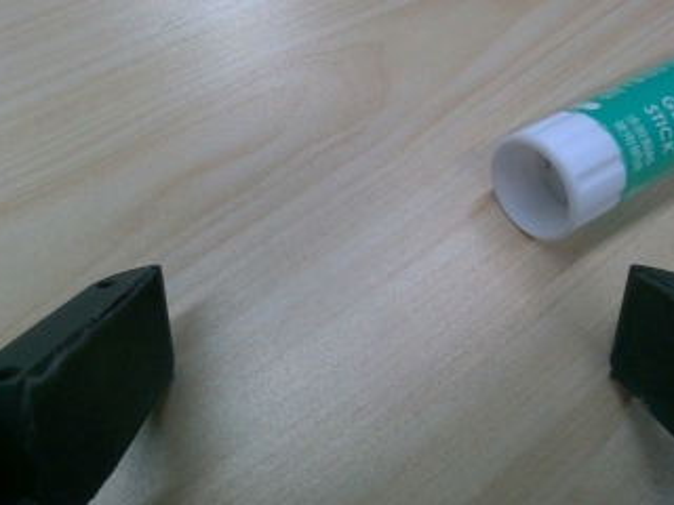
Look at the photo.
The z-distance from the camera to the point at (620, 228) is 11.4 centimeters.
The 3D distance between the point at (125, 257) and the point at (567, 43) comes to 14.6 centimeters.
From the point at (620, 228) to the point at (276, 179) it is 8.9 centimeters.
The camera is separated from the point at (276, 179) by 12.2 centimeters.
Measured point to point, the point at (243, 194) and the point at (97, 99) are 5.8 centimeters apart.
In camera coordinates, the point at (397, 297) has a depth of 10.7 centimeters.
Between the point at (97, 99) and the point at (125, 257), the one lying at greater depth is the point at (97, 99).
